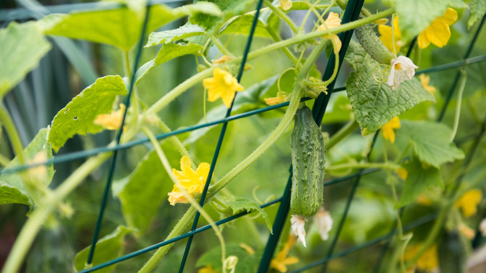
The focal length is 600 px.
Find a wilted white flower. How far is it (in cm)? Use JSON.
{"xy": [400, 71], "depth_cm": 55.0}
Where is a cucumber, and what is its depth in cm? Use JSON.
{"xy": [306, 164], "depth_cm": 55.6}
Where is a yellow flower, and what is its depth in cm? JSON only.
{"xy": [188, 181], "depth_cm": 54.3}
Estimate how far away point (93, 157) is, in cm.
45.7
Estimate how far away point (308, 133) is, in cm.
55.8
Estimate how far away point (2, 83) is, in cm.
40.6
